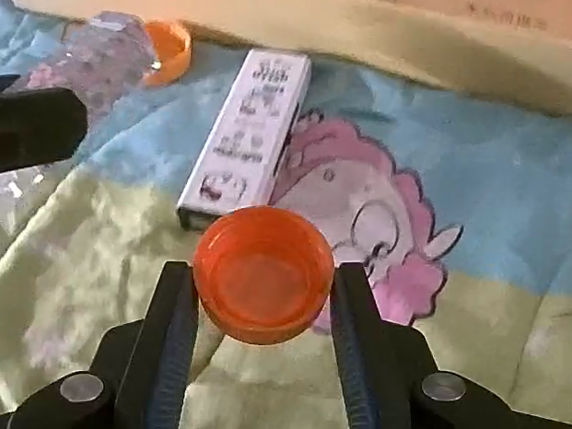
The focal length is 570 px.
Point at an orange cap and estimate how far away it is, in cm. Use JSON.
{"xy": [265, 267], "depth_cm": 12.1}
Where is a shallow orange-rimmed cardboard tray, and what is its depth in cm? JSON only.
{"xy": [480, 47], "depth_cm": 19.2}
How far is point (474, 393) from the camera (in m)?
0.075
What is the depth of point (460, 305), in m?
0.150
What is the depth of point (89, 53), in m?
0.151
